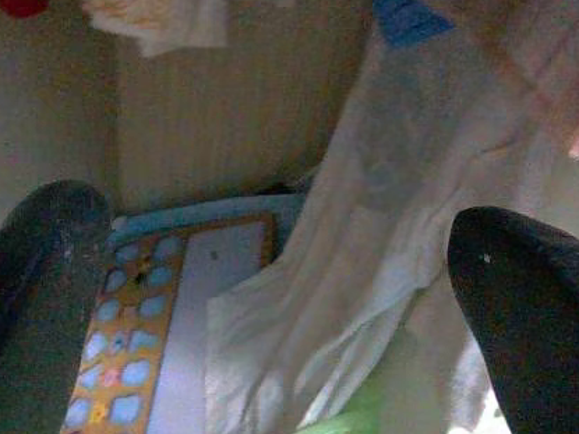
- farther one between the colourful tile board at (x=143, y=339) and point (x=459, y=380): The colourful tile board at (x=143, y=339)
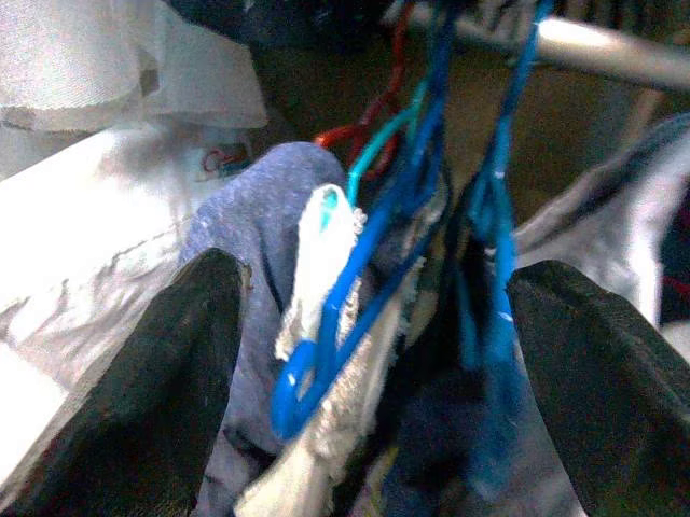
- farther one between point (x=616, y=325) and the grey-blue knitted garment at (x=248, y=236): The grey-blue knitted garment at (x=248, y=236)
